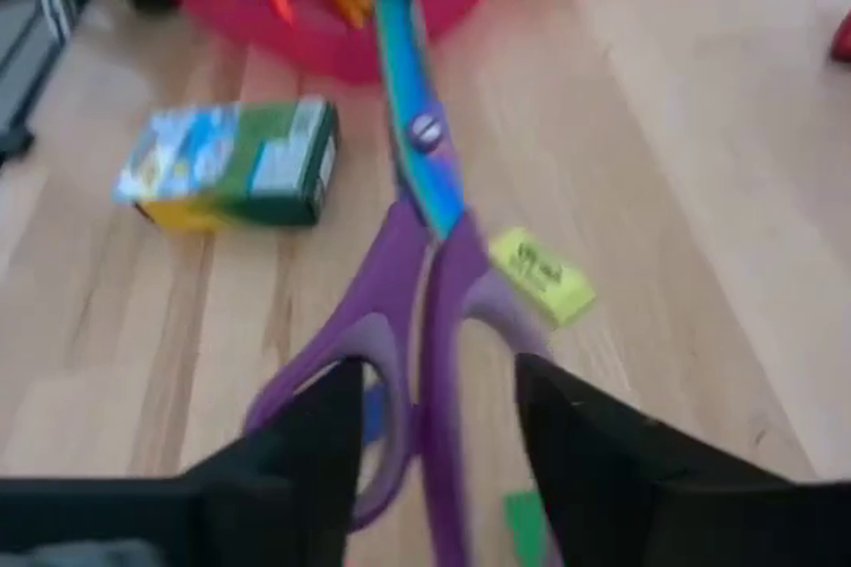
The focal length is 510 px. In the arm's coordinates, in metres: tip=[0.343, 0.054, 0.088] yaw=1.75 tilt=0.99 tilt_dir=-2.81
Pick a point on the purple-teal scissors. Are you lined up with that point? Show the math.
Purple-teal scissors: at (427, 221)
Going straight down, the gripper lands at: (441, 380)
Offset right in the image ≈ 0.002 m
Offset up in the image ≈ 0.032 m
Image right, in the arm's axes = (cos(yaw), sin(yaw)) = (cos(1.75), sin(1.75)) = (-0.178, 0.984)
Image up, in the arm's axes = (-sin(yaw), cos(yaw)) = (-0.984, -0.178)
Move = offset right * image right + offset up * image up = 0.002 * (-0.178, 0.984) + 0.032 * (-0.984, -0.178) = (-0.032, -0.004) m
New position = tip + move = (0.343, 0.054) + (-0.032, -0.004) = (0.311, 0.050) m
Length of the move = sqrt((-0.032)^2 + (-0.004)^2) = 0.032 m
Lined up (within 0.02 m)? 0.032 >= 0.02, so no
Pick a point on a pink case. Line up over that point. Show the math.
Pink case: at (330, 48)
Going straight down, the gripper lands at: (441, 380)
Offset right in the image ≈ -0.062 m
Offset up in the image ≈ 0.256 m
Image right, in the arm's axes = (cos(yaw), sin(yaw)) = (cos(1.75), sin(1.75)) = (-0.178, 0.984)
Image up, in the arm's axes = (-sin(yaw), cos(yaw)) = (-0.984, -0.178)
Move = offset right * image right + offset up * image up = -0.062 * (-0.178, 0.984) + 0.256 * (-0.984, -0.178) = (-0.241, -0.107) m
New position = tip + move = (0.343, 0.054) + (-0.241, -0.107) = (0.102, -0.053) m
Length of the move = sqrt((-0.241)^2 + (-0.107)^2) = 0.264 m
Already lined up (within 0.02 m)? 0.264 >= 0.02, so no
